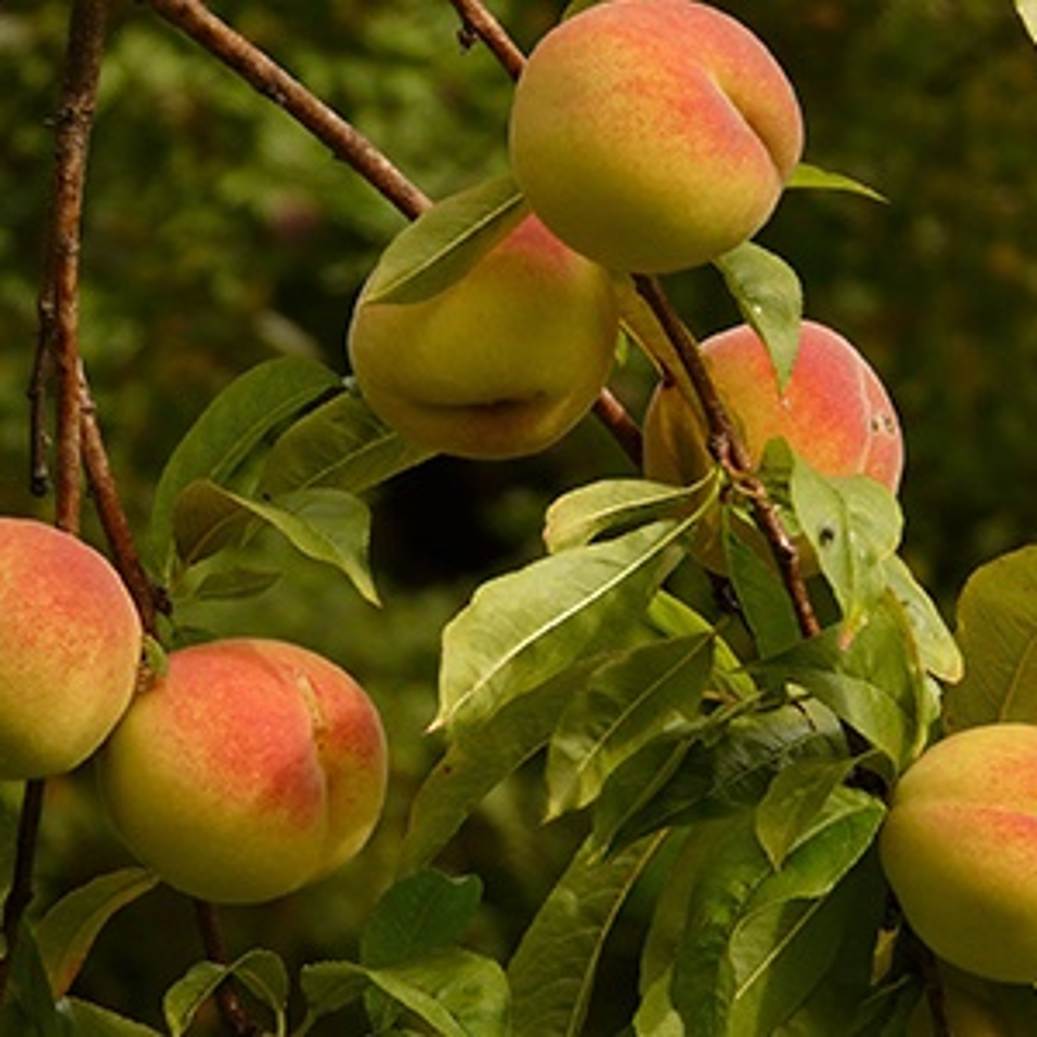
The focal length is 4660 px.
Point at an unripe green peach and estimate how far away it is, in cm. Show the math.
Location: (247, 769)
Edge pixels: (108, 807), (381, 734)
Size in the image = sqrt((381 - 108)^2 + (807 - 734)^2) = 283 px
Real size: about 6.3 cm
Distance = focal length * real size / size in the image = 4660 * 6.3 / 283 = 103.7 cm
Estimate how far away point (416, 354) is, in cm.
103.7
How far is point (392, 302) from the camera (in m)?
1.02
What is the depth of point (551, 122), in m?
0.99
